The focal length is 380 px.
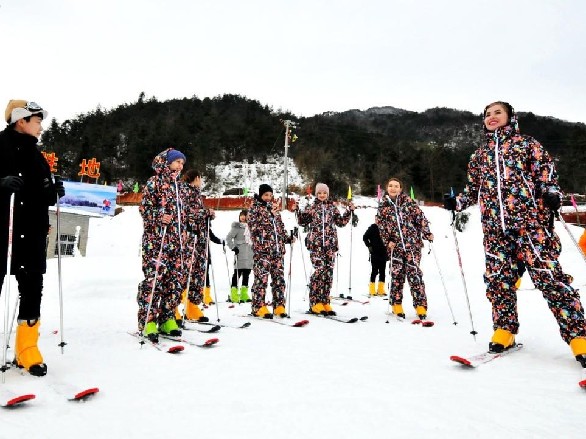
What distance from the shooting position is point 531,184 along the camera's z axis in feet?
9.65

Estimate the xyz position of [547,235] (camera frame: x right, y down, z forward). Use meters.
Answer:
(1.90, 0.12, 2.86)

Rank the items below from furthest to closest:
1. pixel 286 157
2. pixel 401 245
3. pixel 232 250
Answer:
pixel 286 157 → pixel 232 250 → pixel 401 245

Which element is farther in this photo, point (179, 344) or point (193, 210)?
point (193, 210)

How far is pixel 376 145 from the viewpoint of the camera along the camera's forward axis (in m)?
57.1

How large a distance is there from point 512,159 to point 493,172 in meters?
0.17

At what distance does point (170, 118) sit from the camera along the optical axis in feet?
209

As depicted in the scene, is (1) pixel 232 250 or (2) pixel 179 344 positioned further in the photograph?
(1) pixel 232 250

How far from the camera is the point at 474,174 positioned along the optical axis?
338cm

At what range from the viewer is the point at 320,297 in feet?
18.6

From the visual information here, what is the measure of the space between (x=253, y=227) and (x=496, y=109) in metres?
3.55

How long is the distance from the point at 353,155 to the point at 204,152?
2116cm

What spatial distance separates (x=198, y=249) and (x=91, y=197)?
22023mm

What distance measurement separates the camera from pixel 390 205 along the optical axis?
567 cm

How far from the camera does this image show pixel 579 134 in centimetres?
3894

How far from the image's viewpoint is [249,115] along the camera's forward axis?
211 ft

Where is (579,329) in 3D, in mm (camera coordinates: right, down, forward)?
(1977, 762, 2649)

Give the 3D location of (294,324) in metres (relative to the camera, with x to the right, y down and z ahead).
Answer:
(0.01, 1.27, 4.60)

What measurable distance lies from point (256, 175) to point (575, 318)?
5069 cm

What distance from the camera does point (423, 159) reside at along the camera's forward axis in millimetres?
47678

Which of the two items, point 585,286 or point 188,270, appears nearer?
point 188,270

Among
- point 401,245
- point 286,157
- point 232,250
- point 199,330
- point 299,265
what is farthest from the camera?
point 286,157

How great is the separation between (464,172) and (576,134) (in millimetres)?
10979
